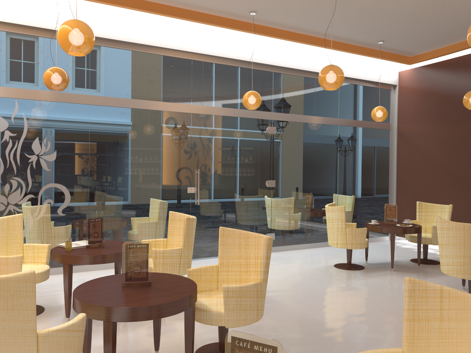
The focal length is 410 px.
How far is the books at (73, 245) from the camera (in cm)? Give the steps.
Opposite edges: (57, 246), (87, 242)
Actual span: about 33.2 cm
Apparent span = sqrt((87 - 57)^2 + (246 - 242)^2) = 30 px
Distance from the camera = focal length * actual span / apparent span = 410 * 33.2 / 30 = 453.7 cm
